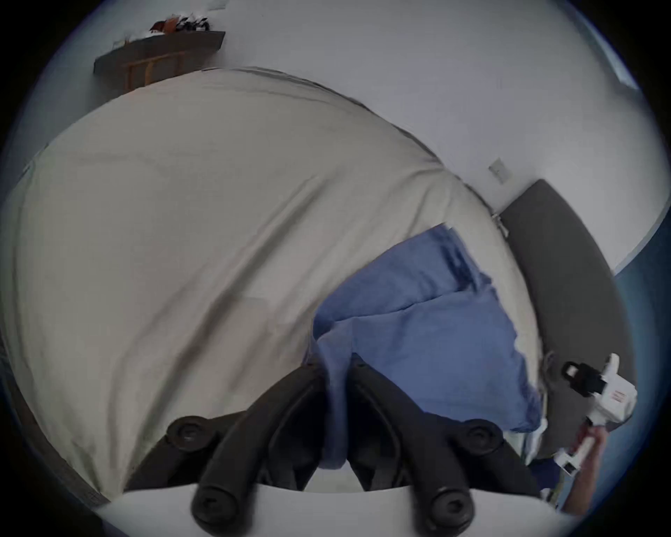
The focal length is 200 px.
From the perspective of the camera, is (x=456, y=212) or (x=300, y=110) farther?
(x=456, y=212)

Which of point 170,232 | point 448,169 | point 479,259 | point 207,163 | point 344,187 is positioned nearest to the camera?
point 170,232

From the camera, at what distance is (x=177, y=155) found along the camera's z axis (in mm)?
192

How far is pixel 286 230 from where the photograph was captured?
0.710 ft

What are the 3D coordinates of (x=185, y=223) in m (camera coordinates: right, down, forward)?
(-0.153, -0.046, 0.162)

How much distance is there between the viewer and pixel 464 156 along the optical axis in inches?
37.51

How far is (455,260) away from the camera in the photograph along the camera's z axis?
0.35 meters

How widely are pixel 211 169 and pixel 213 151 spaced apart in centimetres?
4.9

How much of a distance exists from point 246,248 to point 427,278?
0.25m

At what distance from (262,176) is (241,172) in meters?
0.03

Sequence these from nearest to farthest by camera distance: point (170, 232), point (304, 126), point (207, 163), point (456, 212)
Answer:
point (170, 232)
point (207, 163)
point (304, 126)
point (456, 212)

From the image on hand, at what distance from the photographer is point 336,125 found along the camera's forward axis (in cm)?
47.2

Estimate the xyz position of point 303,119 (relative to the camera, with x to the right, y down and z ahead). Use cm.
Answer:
(-8.2, -37.9, 40.5)

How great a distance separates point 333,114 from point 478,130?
94.9 cm

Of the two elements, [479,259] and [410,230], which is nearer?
[410,230]

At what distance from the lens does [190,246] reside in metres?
0.16

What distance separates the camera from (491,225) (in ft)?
2.84

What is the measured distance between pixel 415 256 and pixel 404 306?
9.1cm

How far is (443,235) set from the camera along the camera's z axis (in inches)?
14.50

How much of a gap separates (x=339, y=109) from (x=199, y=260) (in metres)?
0.76

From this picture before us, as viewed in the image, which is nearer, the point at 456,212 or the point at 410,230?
the point at 410,230

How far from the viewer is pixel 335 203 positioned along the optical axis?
0.908 feet

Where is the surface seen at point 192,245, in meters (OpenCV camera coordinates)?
(-0.137, -0.022, 0.157)
